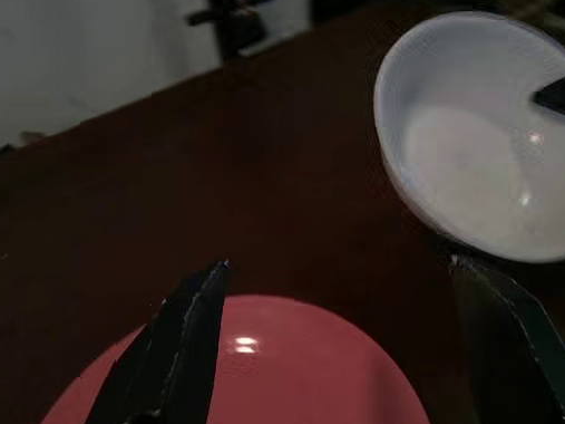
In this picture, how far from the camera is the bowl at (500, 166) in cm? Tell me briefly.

Estimated at 28.8 centimetres.

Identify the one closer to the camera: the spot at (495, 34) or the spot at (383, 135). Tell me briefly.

The spot at (383, 135), it seems.

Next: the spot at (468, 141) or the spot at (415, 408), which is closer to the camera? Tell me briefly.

Looks like the spot at (415, 408).

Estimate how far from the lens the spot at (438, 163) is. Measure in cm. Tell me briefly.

The spot at (438, 163) sits about 28.3 centimetres away.

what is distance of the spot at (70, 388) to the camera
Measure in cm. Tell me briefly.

About 24.7 centimetres.

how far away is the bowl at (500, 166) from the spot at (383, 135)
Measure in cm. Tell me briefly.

9.9 centimetres or so.

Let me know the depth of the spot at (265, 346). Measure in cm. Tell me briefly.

I'd estimate 26.0 centimetres.

